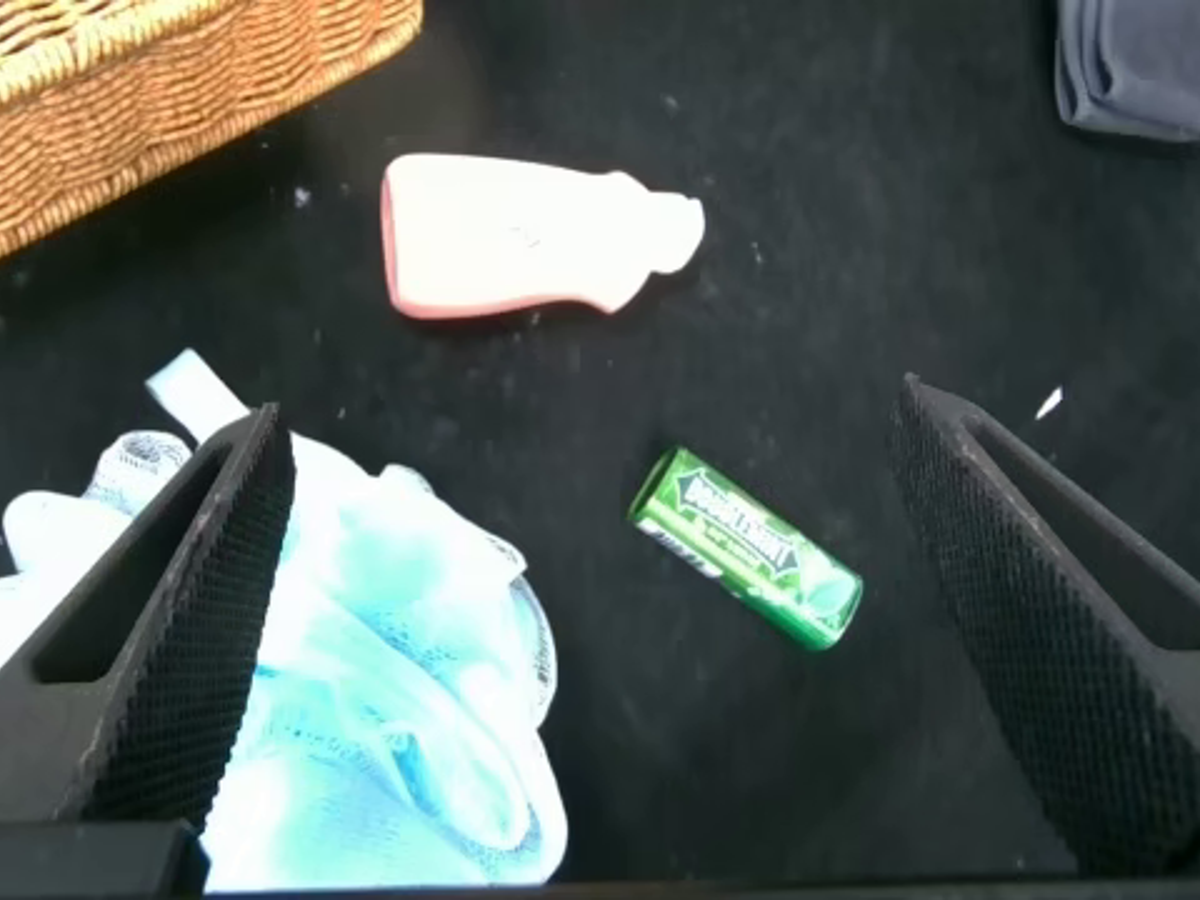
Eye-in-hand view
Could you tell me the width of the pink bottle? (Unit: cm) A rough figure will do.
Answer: 5 centimetres
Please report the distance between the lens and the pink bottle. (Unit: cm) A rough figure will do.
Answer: 26 centimetres
